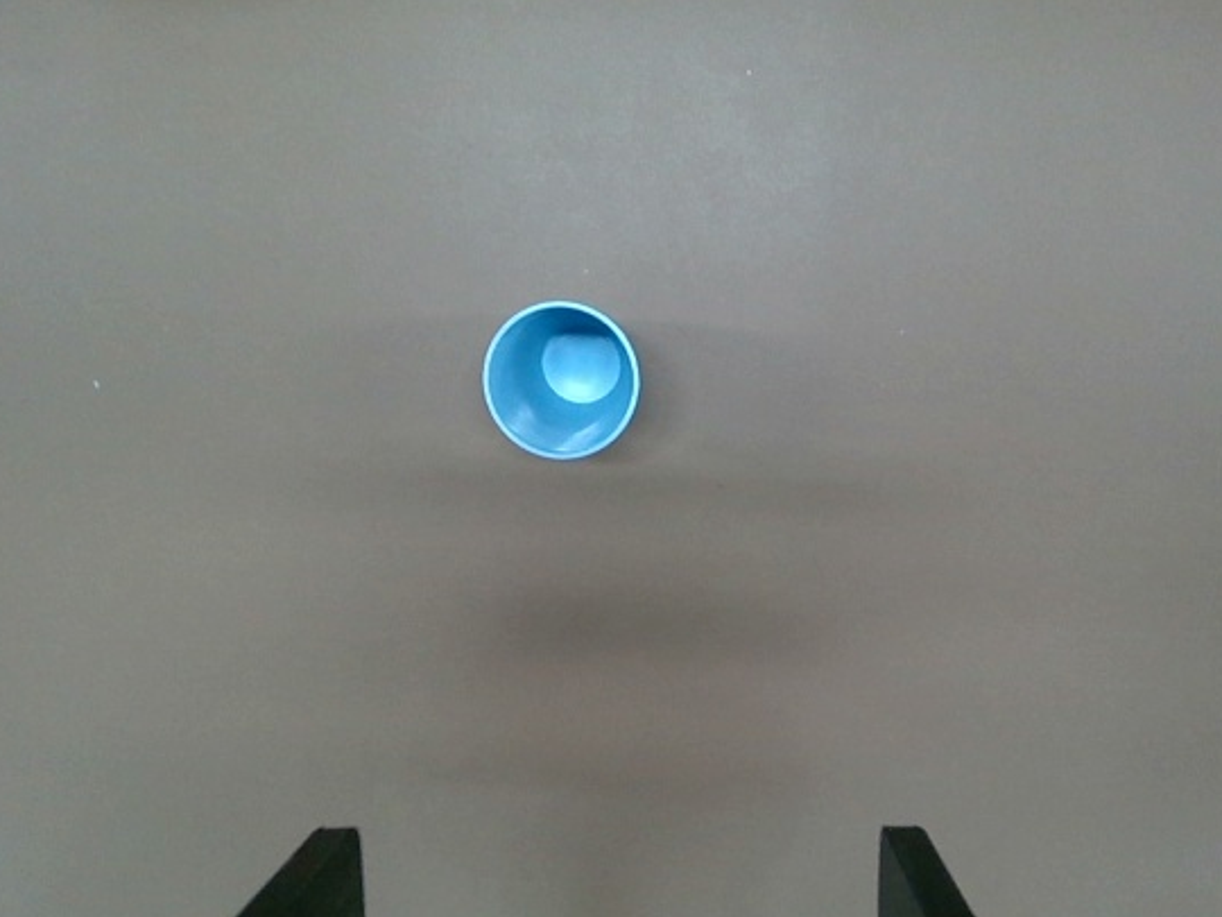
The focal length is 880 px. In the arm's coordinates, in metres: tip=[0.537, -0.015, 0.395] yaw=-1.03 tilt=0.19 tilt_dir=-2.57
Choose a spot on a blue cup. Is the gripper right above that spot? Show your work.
Blue cup: pixel (560, 379)
Where the gripper would land: (658, 431)
Offset right in the picture ≈ -0.062 m
Offset up in the picture ≈ 0.035 m
Picture right, in the arm's axes = (cos(yaw), sin(yaw)) = (cos(-1.03), sin(-1.03)) = (0.515, -0.857)
Picture up, in the arm's axes = (-sin(yaw), cos(yaw)) = (0.857, 0.515)
Move = offset right × picture right + offset up × picture up = -0.062 × (0.515, -0.857) + 0.035 × (0.857, 0.515) = (-0.002, 0.071) m
Target = tip + move = (0.537, -0.015) + (-0.002, 0.071) = (0.535, 0.056) m
Length of the move = √((-0.002)² + 0.071²) = 0.071 m
Lined up (within 0.02 m)? 0.071 ≥ 0.02, so no
